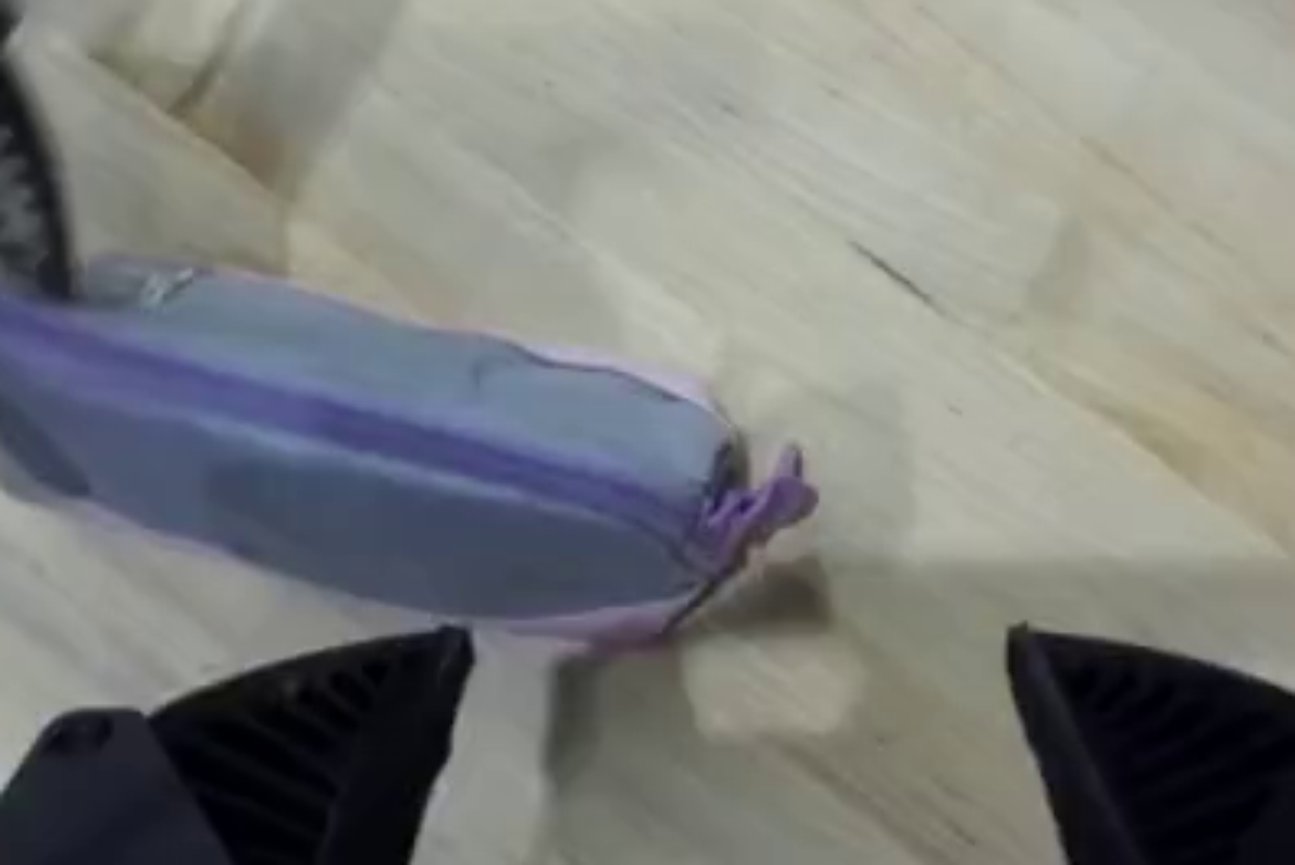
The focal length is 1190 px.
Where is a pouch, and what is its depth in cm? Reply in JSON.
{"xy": [494, 481], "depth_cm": 27.2}
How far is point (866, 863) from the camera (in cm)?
35.3
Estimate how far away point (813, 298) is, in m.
0.36
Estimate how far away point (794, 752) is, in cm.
35.5
